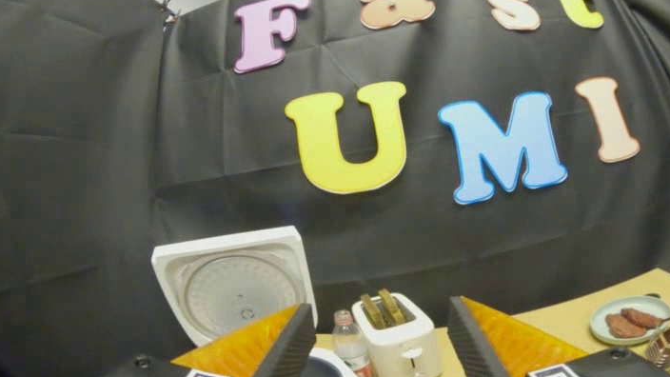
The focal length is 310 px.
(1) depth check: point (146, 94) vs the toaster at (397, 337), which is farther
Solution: point (146, 94)
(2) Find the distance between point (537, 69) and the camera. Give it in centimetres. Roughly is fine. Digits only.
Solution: 74
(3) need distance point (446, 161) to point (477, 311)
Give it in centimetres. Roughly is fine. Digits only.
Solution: 76
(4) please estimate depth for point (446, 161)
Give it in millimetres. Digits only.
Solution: 819
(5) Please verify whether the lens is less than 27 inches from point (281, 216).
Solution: no
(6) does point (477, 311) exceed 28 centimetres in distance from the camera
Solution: no
